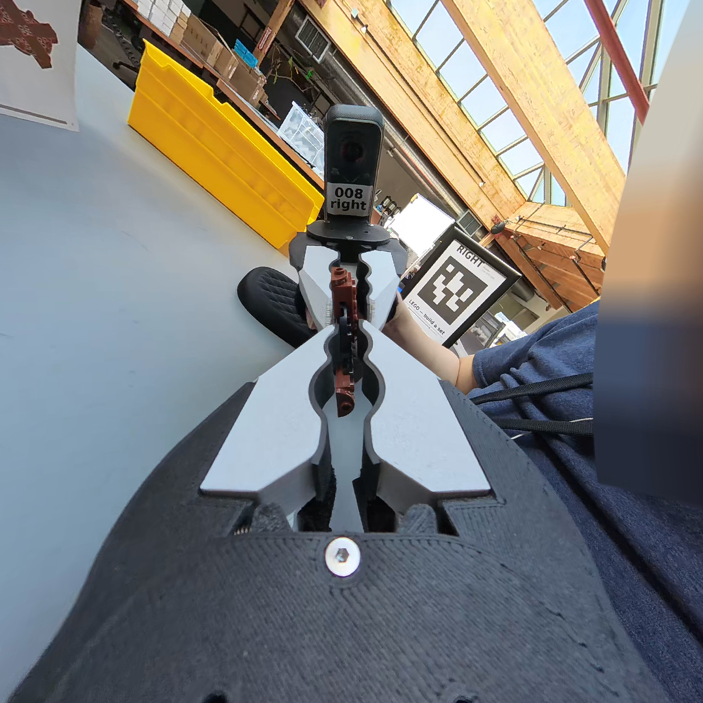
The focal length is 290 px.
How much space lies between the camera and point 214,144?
17.02 inches

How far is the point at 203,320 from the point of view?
0.249 metres

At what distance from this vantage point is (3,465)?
11.1 cm

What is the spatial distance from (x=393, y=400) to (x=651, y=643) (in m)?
0.178

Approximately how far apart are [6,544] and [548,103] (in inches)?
204.97

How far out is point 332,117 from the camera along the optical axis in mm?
209

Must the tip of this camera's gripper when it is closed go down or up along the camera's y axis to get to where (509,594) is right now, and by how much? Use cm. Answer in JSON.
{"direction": "down", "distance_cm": 5.2}

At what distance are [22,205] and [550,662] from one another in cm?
32.7

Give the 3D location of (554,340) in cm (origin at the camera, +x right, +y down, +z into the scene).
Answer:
(21.3, -1.2, 31.0)

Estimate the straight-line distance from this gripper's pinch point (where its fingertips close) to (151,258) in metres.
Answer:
0.212

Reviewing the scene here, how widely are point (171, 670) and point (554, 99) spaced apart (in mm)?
5229

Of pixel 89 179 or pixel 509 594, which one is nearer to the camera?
pixel 509 594

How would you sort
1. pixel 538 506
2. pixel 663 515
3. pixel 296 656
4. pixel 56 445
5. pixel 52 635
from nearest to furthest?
pixel 296 656, pixel 538 506, pixel 52 635, pixel 56 445, pixel 663 515

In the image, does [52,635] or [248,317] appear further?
[248,317]

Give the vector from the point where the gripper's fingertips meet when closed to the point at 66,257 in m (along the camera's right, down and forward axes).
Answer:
(-0.188, -0.048, 0.042)

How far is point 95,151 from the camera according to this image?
314mm

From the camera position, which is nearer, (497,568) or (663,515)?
(497,568)

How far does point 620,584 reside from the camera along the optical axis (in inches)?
6.03

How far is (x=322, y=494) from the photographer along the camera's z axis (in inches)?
3.04

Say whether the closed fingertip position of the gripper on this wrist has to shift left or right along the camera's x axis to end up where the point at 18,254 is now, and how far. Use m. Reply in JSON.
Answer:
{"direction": "left", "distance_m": 0.195}

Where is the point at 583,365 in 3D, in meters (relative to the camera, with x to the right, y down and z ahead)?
(0.207, 0.012, 0.263)

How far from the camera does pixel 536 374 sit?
0.304 meters

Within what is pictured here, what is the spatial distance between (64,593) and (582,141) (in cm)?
547.2

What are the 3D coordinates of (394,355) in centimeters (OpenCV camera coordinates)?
(1.6, 0.2, 10.7)

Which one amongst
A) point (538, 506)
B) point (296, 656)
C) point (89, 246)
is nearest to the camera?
point (296, 656)

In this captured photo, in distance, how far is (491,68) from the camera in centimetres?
339.9

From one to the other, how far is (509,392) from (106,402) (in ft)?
0.985
